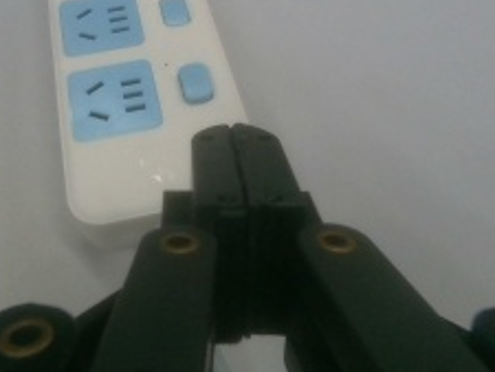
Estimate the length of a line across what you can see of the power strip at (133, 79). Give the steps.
Actual size: about 6.9 cm
Edge pixels: (58, 87), (229, 69)
Apparent size = sqrt((229 - 58)^2 + (87 - 69)^2) = 172 px
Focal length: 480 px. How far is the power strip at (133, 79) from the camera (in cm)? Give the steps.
Distance = focal length * actual size / apparent size = 480 * 6.9 / 172 = 19.3 cm
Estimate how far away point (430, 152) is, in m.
0.207
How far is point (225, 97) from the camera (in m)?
0.188
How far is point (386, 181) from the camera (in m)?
0.201
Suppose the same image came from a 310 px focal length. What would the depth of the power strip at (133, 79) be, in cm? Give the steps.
Distance = focal length * actual size / apparent size = 310 * 6.9 / 172 = 12.4 cm
